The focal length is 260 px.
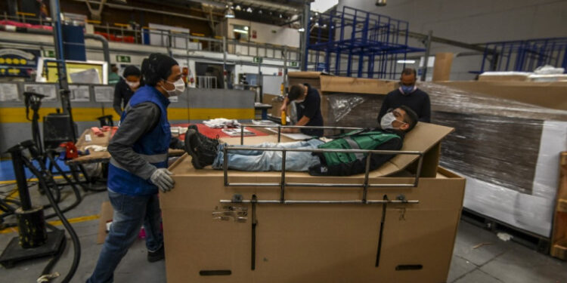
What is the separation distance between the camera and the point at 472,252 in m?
2.86

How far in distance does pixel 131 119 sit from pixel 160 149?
322 mm

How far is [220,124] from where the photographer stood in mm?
4234

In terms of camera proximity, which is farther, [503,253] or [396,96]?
[396,96]

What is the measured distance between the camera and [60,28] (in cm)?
500

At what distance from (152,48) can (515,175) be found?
47.4ft

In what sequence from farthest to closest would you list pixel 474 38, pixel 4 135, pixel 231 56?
pixel 231 56 > pixel 474 38 > pixel 4 135

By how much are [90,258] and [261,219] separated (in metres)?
1.92

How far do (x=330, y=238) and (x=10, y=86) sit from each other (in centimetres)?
672

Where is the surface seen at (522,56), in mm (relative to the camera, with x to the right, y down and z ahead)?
(7027, -2487, 7734)

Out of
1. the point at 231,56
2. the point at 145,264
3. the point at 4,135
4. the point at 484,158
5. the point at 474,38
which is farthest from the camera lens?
the point at 231,56

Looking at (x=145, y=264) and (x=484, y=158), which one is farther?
(x=484, y=158)

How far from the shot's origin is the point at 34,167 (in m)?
2.58

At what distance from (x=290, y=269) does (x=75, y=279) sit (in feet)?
6.14

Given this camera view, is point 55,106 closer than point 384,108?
No

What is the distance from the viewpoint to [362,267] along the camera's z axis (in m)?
2.00

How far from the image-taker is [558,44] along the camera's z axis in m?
7.64

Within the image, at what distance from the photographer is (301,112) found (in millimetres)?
3906

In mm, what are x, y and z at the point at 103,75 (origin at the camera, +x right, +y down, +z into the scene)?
(-4575, -1695, 6711)

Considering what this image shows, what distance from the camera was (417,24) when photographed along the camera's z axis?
1116cm

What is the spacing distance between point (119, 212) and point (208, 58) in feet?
35.3

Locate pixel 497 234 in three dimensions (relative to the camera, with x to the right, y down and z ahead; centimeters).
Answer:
(261, 114, 321)

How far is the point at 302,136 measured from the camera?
3439mm
